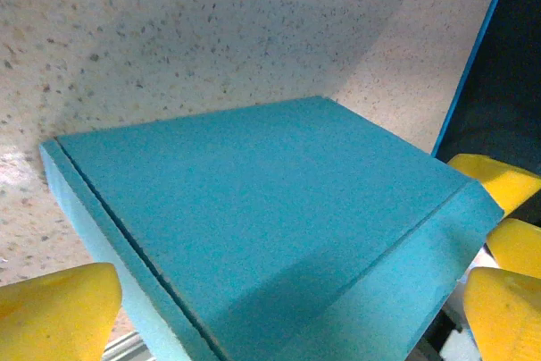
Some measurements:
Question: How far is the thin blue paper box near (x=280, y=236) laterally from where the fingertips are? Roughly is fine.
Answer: 4 millimetres to the left

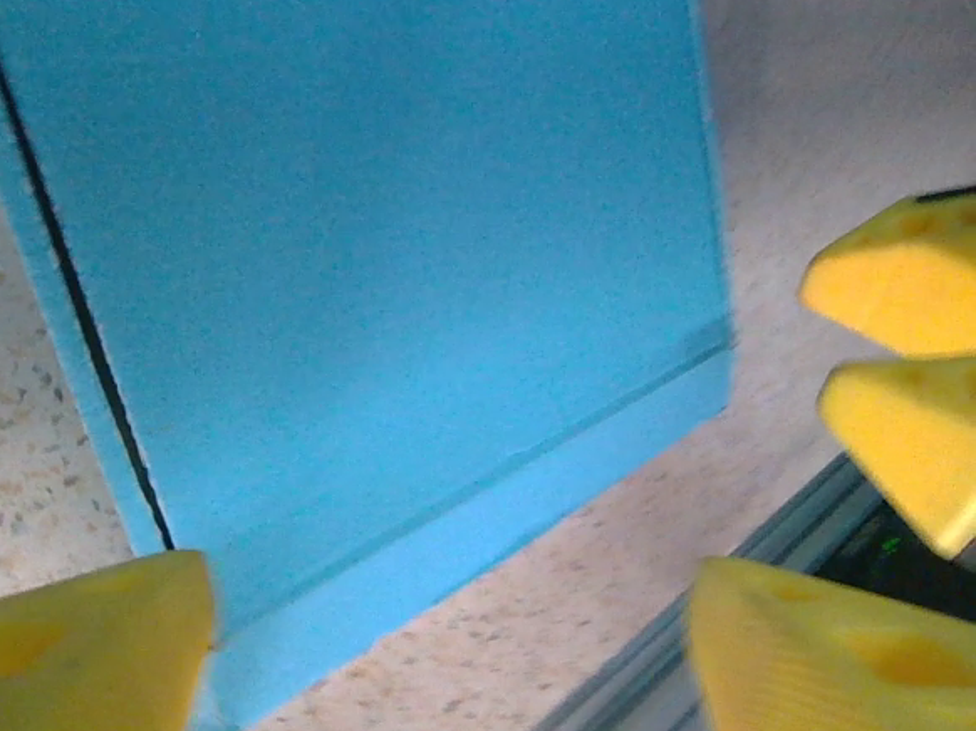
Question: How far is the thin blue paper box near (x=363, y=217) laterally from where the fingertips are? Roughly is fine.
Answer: 19 millimetres to the left

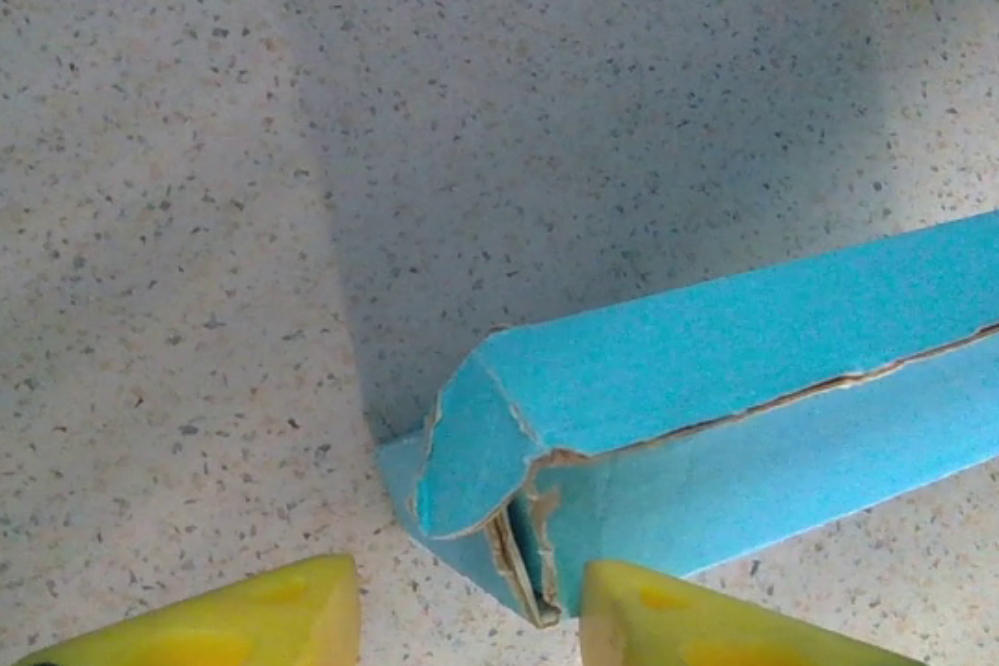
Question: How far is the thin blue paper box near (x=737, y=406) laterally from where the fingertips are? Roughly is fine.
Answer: 39 millimetres to the right

